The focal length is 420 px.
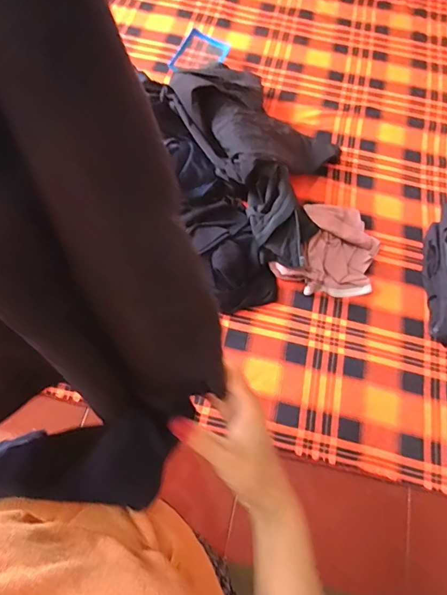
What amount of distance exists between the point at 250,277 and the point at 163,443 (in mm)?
516

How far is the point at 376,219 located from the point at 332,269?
185 mm

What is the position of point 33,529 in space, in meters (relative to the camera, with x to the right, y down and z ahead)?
(-0.141, 0.172, 0.313)

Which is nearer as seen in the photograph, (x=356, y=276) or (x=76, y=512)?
(x=76, y=512)

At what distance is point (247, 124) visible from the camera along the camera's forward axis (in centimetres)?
89.5

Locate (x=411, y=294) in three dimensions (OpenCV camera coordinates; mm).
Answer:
(404, -8, 926)

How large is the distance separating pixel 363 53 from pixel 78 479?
131.5 centimetres

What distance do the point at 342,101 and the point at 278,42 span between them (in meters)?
0.275

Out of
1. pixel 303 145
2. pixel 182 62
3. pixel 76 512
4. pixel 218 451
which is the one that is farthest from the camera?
pixel 182 62

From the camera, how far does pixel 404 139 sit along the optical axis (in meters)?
1.102

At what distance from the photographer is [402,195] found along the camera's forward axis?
1020 mm

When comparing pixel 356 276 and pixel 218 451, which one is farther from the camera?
pixel 356 276

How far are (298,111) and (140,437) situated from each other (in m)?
0.970

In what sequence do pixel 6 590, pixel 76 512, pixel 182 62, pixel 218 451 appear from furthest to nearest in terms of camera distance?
pixel 182 62
pixel 76 512
pixel 218 451
pixel 6 590

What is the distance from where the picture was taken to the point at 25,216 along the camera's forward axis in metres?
0.261

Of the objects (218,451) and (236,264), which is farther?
(236,264)

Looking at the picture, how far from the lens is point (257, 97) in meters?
1.047

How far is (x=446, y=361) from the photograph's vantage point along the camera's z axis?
865 mm

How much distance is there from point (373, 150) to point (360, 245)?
0.314 meters

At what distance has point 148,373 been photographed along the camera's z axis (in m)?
0.358

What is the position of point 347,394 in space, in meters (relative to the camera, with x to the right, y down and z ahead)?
(0.236, 0.185, 0.824)

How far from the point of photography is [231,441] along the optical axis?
35.6 cm

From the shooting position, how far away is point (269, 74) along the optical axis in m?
1.150
